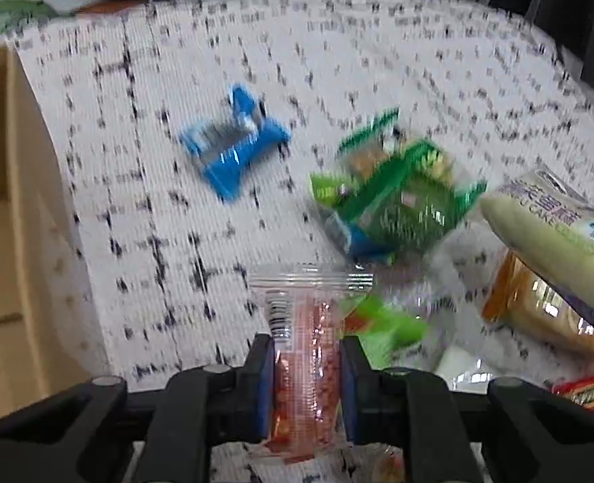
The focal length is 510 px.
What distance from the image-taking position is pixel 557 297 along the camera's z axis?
24.7 cm

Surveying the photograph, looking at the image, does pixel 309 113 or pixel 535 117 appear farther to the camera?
pixel 535 117

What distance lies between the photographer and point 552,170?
0.336 meters

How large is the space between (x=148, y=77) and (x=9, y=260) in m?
0.146

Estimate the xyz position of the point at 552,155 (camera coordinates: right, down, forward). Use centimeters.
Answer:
(19.3, -6.4, 34.2)

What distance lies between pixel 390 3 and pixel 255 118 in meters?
0.214

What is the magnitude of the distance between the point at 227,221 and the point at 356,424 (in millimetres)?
180

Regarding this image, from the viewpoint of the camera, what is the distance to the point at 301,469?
20.5 cm

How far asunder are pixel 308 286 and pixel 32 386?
13.5 cm

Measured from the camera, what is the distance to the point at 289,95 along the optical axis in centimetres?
31.6

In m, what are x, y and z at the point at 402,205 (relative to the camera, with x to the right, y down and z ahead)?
(0.048, -0.016, 0.227)

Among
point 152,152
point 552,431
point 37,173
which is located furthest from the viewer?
point 152,152

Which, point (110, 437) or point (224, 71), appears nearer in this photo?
point (110, 437)

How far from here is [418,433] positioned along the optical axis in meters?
0.076

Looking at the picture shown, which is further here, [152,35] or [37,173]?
[152,35]

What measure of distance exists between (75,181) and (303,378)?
185mm

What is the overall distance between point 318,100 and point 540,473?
29.2 centimetres

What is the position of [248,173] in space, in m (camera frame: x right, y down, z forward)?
(-0.027, -0.038, 0.281)

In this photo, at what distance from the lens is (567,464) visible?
6.1 cm

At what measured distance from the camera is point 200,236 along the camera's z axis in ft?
0.836

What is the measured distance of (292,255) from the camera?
10.24 inches

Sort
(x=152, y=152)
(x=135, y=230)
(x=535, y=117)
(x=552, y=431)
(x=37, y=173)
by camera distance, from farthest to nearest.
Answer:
(x=535, y=117) → (x=152, y=152) → (x=135, y=230) → (x=37, y=173) → (x=552, y=431)

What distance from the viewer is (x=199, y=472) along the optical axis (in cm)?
6.6
